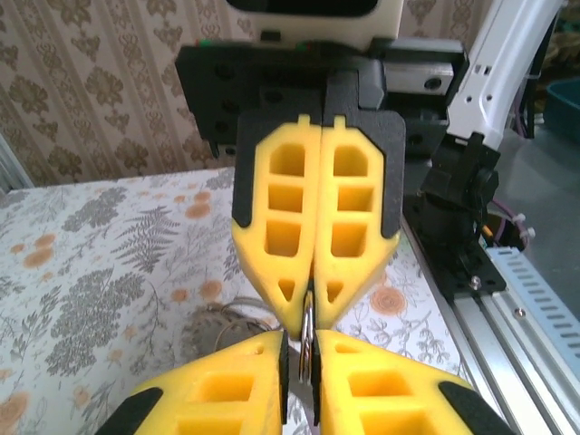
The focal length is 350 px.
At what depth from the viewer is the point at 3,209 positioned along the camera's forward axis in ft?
2.072

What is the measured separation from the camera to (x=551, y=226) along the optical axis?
468 mm

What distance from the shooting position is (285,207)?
0.370ft

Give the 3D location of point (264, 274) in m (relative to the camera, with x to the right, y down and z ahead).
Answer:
(-0.008, 0.016, 0.102)

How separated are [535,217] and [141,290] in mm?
537

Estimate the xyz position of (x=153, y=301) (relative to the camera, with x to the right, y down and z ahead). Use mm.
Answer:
(-170, 102, 429)

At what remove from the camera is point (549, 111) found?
661 millimetres

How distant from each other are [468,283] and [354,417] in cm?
39.0

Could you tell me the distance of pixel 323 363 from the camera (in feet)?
0.238

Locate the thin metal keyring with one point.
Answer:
[307,349]

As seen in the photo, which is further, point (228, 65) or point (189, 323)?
point (189, 323)

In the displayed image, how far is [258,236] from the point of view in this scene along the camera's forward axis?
0.341 ft

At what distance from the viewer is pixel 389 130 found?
11.0 centimetres

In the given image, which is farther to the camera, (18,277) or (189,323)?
(18,277)

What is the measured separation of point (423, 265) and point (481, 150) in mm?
155

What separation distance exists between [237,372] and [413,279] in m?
0.382

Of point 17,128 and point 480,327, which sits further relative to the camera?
point 17,128

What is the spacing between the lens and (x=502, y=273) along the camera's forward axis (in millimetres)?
414
